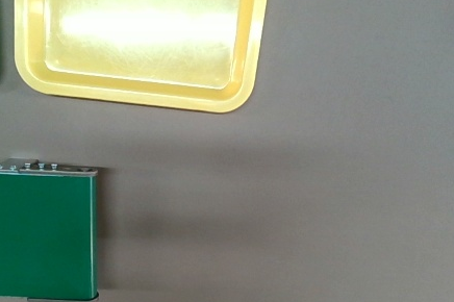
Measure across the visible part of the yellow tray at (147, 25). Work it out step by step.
True size ≈ 26.4 cm
Edges: (16, 29), (260, 29)
Size in pixels = 260 − 16 = 244 px
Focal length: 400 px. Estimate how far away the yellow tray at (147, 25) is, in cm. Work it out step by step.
Depth = focal length × true size ÷ size in pixels = 400 × 26.4 ÷ 244 = 43.3 cm
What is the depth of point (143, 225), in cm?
52.6
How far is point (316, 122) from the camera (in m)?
0.491
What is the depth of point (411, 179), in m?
0.513
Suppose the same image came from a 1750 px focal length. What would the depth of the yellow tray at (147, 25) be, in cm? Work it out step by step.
Depth = focal length × true size ÷ size in pixels = 1750 × 26.4 ÷ 244 = 189.3 cm
